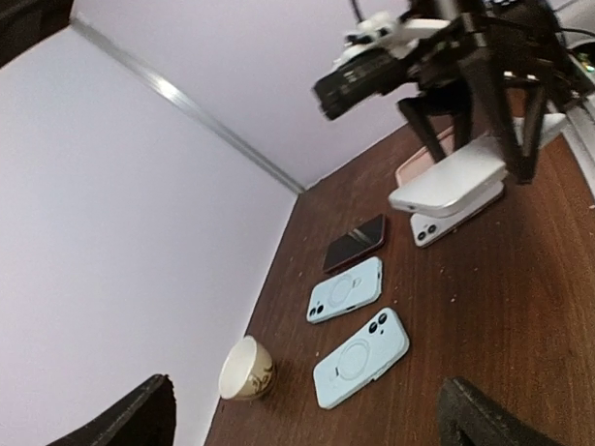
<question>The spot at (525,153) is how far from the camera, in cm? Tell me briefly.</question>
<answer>From the viewpoint of this photo, the spot at (525,153) is 15.9 centimetres away.</answer>
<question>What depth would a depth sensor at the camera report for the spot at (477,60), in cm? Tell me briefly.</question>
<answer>The range from the camera to the spot at (477,60) is 14.3 centimetres.</answer>
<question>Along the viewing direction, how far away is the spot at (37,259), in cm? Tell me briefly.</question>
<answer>The estimated depth of the spot at (37,259) from the camera is 53.3 centimetres.</answer>
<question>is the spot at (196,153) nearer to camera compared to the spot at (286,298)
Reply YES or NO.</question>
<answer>NO</answer>
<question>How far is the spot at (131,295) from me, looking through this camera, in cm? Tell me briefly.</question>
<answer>The camera sees the spot at (131,295) at a depth of 63.4 centimetres.</answer>
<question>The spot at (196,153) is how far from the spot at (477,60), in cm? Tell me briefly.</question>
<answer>As the crow flies, the spot at (477,60) to the spot at (196,153) is 83.0 centimetres.</answer>
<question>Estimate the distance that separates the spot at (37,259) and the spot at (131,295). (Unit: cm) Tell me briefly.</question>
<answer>The spot at (37,259) and the spot at (131,295) are 22.6 centimetres apart.</answer>
